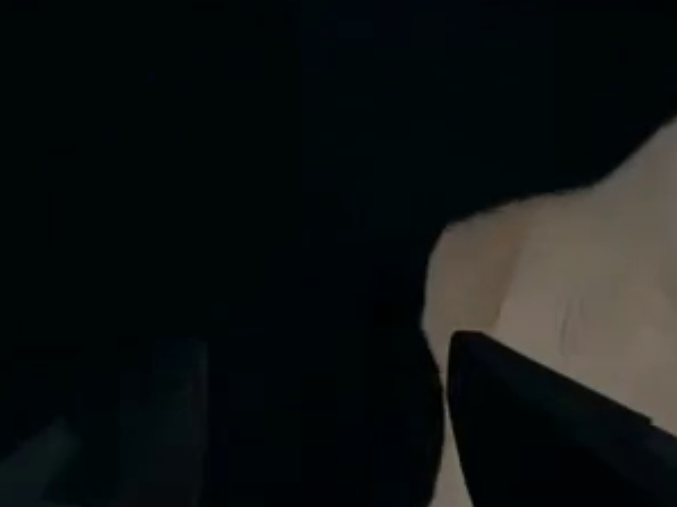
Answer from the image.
What's the range from the camera to the spot at <426, 193> in inches?
Answer:
9.8 in
Which of the spot at <189, 471> and the spot at <263, 372> is at the front, depth-wise?
Answer:
the spot at <189, 471>
Estimate how far the spot at <189, 471> lies from the spot at <558, 164> in the physical scene. [inches]
Answer:
8.6 in
please estimate depth for the spot at <558, 164>
[inches]
Answer:
10.8 in
Checking: how far is the spot at <225, 308> from my camera right now in inches?
Answer:
8.3 in
